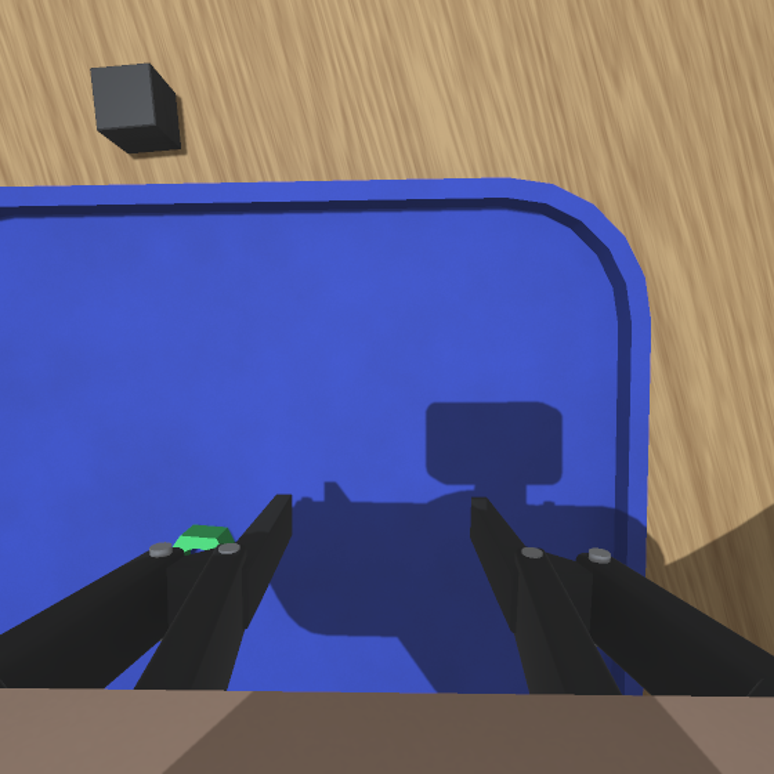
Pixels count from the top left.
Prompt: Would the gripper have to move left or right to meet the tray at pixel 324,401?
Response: left

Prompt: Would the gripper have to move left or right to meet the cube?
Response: left

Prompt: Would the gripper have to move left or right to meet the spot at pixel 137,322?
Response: left

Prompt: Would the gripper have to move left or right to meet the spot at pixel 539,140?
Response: right

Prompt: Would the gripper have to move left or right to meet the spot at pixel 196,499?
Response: left

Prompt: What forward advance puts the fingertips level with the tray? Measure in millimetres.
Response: 54 millimeters

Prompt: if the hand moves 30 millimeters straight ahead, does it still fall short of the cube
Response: yes

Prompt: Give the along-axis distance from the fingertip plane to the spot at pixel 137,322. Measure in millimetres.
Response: 57 millimeters

